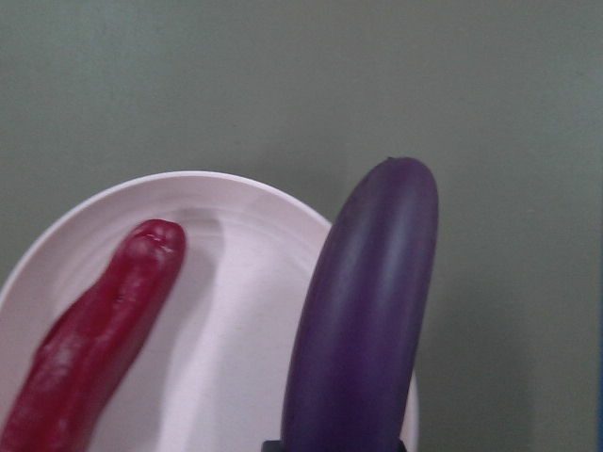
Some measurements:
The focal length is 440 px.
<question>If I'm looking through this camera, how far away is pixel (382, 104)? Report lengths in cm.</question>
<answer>~24.2 cm</answer>
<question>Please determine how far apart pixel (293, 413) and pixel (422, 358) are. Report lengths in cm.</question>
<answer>~10.2 cm</answer>
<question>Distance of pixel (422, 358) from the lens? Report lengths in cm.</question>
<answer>~21.2 cm</answer>
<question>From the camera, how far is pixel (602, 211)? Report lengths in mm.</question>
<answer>~218 mm</answer>
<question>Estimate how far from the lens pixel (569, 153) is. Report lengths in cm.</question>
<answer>~22.6 cm</answer>
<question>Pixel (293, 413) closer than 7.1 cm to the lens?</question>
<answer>no</answer>
